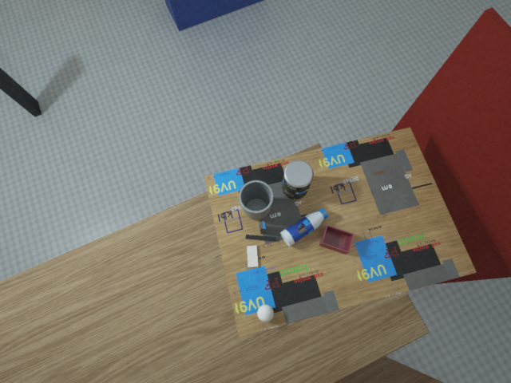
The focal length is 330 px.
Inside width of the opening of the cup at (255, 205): 2.9 inches
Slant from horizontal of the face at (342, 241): 0°
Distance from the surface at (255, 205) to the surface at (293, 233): 5.4 inches
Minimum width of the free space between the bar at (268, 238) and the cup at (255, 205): 1.6 inches
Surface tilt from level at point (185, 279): 0°
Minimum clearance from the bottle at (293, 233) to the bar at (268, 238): 0.6 inches
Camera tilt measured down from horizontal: 72°
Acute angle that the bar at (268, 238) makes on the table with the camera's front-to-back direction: 82°
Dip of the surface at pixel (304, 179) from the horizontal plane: 1°
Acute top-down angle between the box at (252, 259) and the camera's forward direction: 1°
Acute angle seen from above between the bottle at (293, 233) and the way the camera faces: 59°
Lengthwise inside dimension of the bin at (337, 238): 2.6 inches
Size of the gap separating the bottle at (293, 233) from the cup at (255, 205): 2.3 inches
